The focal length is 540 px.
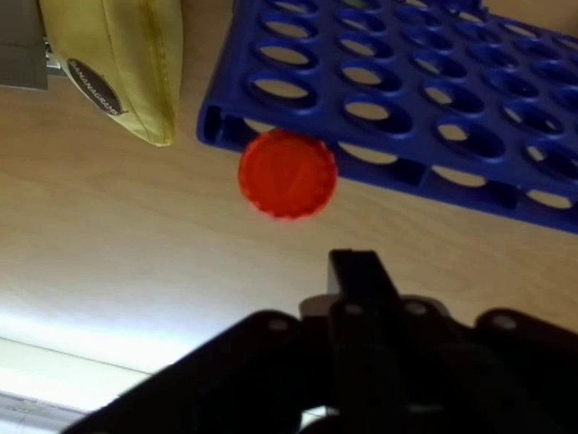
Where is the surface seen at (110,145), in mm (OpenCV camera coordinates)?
(-159, -64, 475)

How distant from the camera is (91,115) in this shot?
456 millimetres

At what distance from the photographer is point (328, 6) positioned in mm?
267

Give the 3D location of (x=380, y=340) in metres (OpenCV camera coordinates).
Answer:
(0.019, 0.026, 0.113)

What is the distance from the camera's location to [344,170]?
0.18 meters

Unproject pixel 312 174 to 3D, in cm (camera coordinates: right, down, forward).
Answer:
(0.7, -1.3, 17.1)

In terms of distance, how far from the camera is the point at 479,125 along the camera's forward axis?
0.21 metres

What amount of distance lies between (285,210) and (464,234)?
0.39m

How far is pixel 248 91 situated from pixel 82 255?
17.48 inches

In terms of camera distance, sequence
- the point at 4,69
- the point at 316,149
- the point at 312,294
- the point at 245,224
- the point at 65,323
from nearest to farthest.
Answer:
the point at 316,149, the point at 4,69, the point at 245,224, the point at 312,294, the point at 65,323

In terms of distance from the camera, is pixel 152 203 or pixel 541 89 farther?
pixel 152 203

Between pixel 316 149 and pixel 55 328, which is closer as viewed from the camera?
pixel 316 149

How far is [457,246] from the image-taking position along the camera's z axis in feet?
1.73

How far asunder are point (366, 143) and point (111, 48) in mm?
263

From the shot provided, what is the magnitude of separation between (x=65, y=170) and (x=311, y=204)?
15.36 inches

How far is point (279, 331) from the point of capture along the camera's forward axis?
0.12 m

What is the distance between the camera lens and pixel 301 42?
220 mm

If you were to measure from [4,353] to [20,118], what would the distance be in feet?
1.20

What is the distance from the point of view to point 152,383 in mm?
100

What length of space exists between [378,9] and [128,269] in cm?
40.2

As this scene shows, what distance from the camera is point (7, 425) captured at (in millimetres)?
593

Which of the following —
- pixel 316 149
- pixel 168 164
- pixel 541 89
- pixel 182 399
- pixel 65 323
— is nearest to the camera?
pixel 182 399
